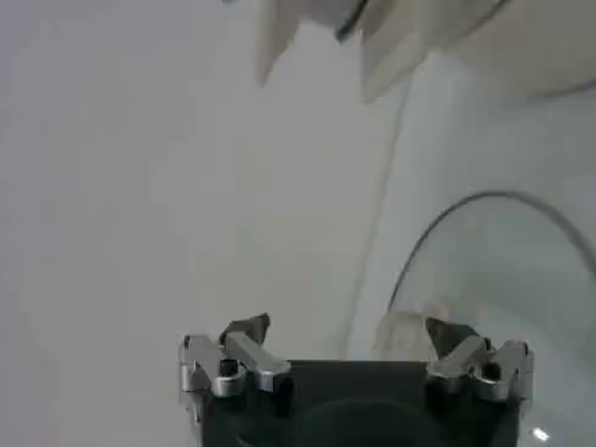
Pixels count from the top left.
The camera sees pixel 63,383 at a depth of 55.7 centimetres.
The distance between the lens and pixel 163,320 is 55.5 centimetres.
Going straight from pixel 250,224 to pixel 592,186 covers 40.7 centimetres.
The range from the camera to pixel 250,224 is 54.7 centimetres.
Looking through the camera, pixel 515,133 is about 28.5 centimetres away.
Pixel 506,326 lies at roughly 25.5 centimetres from the camera.
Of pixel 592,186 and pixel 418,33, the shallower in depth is pixel 418,33.
